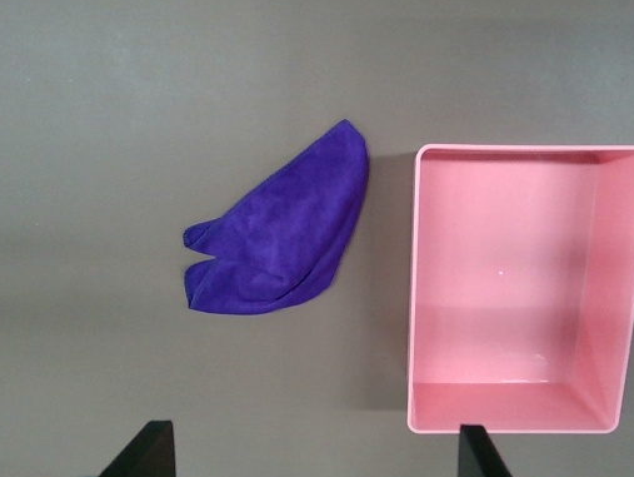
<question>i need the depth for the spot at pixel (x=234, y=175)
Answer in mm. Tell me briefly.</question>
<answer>The depth at the spot at pixel (x=234, y=175) is 598 mm.</answer>
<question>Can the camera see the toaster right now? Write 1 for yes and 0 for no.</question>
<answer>0</answer>
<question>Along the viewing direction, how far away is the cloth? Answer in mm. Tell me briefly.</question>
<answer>Measured from the camera, the cloth is 592 mm away.</answer>
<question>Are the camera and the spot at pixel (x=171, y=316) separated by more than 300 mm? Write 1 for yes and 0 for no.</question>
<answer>1</answer>
